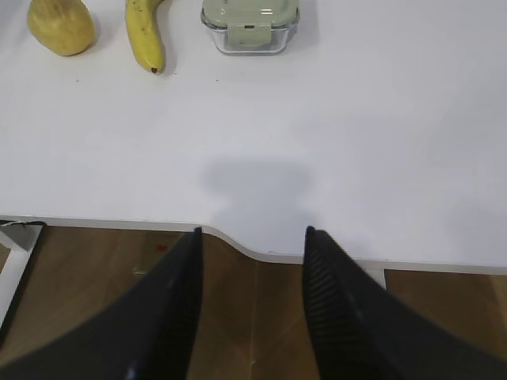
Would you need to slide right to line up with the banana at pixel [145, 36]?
no
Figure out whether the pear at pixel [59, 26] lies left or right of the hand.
left
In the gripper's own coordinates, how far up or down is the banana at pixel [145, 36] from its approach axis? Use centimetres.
3.5 cm up
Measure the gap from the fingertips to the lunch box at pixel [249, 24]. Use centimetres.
roughly 33.7 cm
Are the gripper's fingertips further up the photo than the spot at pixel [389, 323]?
yes
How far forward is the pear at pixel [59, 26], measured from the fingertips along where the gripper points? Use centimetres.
roughly 36.2 cm
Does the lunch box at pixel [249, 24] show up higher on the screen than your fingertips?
yes
